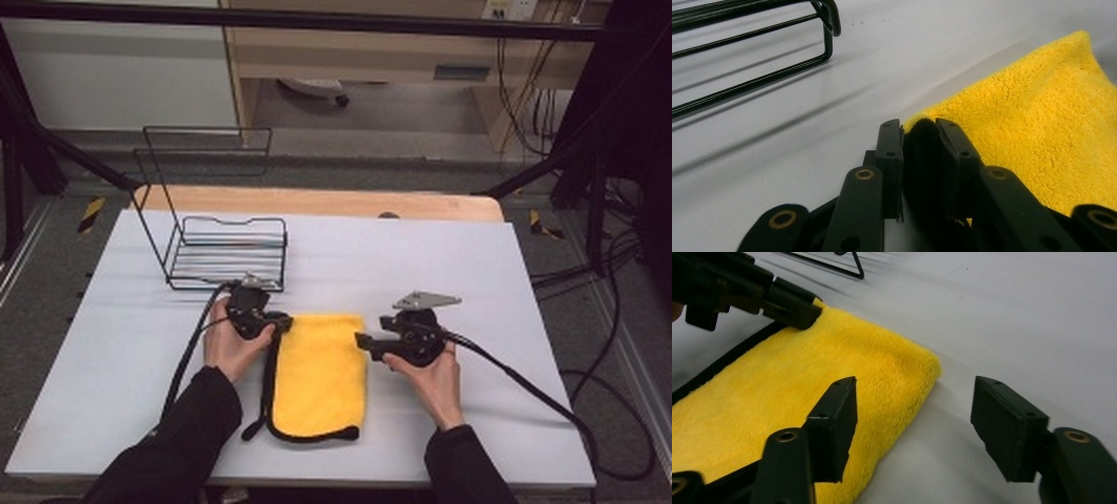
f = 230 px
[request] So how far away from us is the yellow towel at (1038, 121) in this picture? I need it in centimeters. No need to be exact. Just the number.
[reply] 11
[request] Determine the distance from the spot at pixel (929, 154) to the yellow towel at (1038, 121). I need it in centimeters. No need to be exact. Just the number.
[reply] 6
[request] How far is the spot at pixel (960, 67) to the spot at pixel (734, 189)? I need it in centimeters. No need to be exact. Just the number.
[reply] 14
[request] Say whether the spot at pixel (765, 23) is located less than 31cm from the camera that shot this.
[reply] yes
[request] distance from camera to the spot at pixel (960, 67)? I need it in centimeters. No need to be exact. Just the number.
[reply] 15
